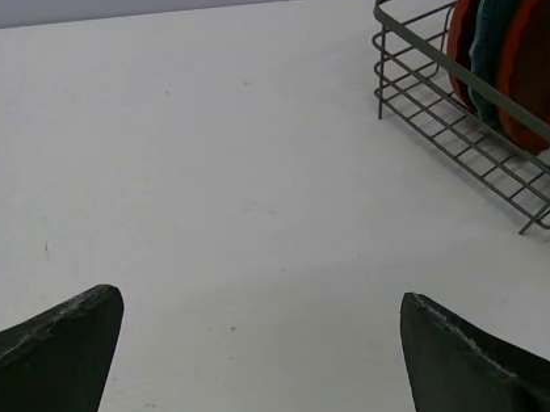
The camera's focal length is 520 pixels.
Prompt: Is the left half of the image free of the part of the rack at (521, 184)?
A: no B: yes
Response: B: yes

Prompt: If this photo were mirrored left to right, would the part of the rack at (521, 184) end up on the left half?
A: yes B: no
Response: A: yes

